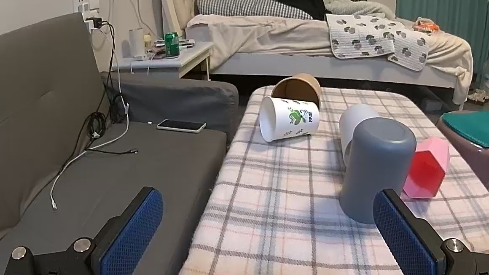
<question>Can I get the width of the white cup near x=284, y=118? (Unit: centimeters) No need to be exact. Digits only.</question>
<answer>6</answer>
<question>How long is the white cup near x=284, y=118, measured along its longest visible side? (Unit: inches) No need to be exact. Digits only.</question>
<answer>4</answer>
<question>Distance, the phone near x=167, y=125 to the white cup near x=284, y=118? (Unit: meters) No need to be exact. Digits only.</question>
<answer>0.61</answer>
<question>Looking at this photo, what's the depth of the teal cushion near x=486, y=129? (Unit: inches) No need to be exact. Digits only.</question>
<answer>21</answer>
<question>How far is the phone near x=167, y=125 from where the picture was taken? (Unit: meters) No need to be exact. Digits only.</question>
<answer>0.87</answer>
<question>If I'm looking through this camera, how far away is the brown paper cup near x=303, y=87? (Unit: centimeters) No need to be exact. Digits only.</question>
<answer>45</answer>
